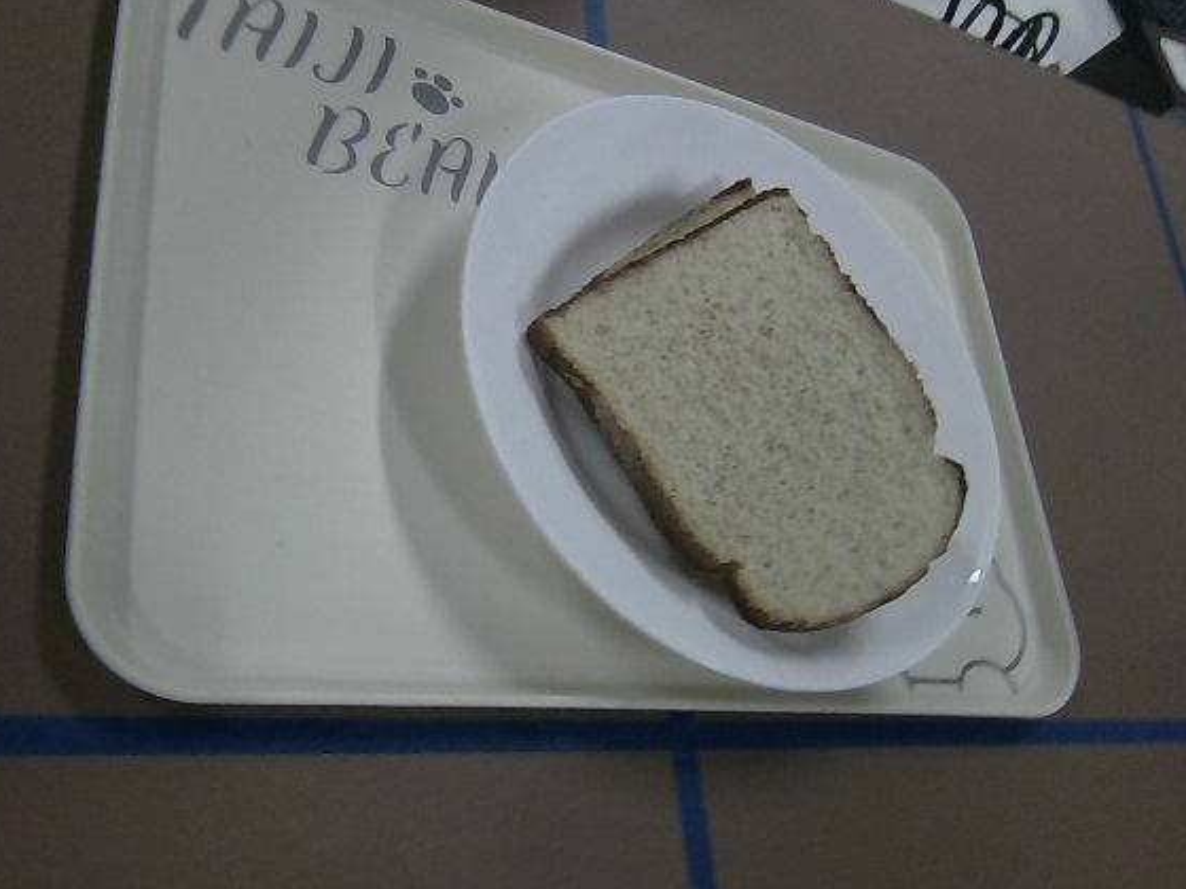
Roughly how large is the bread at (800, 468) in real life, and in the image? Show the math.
Physical size ≈ 14.9 cm
Opposite edges: (647, 249), (891, 598)
Size in pixels = √((891 - 647)² + (598 - 249)²) = 426 px
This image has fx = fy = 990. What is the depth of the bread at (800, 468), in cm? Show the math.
Distance from the camera = focal length · physical size / size in pixels = 990 · 14.9 / 426 = 34.6 cm
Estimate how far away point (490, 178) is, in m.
0.34
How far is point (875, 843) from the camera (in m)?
0.32
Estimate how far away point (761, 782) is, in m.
0.32
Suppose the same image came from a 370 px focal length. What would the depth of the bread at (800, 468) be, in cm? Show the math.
Distance from the camera = focal length · physical size / size in pixels = 370 · 14.9 / 426 = 12.9 cm
